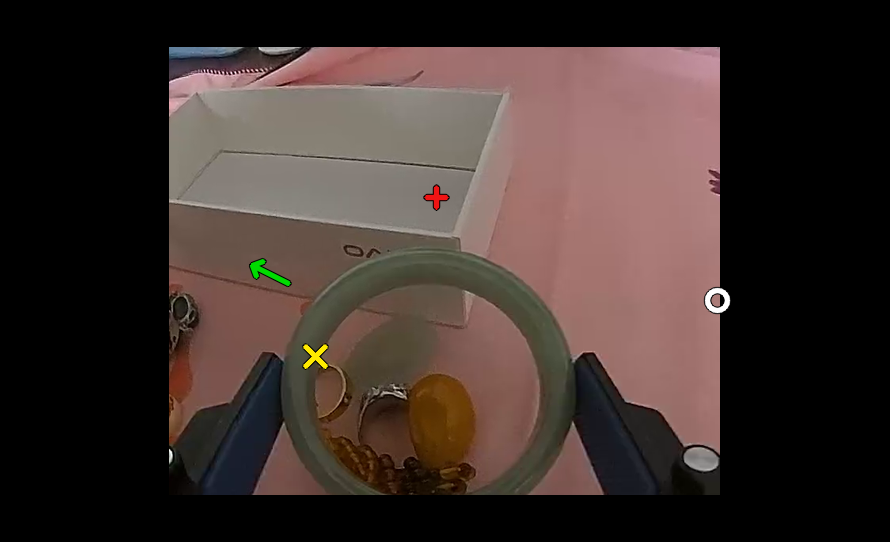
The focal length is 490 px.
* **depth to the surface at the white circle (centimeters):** 17.3
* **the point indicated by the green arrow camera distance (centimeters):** 18.9
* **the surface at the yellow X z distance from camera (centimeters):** 11.2
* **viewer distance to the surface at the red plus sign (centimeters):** 22.9
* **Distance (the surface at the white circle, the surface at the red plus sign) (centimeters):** 13.5
